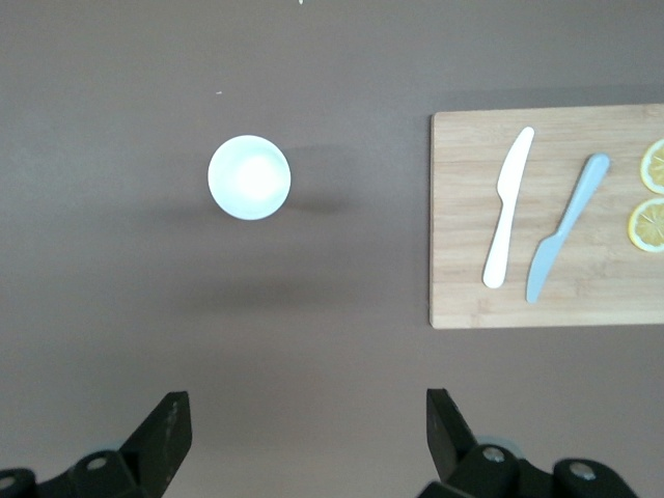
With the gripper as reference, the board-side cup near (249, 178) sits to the left.
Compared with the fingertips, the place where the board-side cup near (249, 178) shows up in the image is higher.
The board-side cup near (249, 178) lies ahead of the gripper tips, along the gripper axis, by 9.5 inches.
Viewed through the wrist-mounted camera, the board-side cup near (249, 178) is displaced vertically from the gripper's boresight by 4.0 inches up.
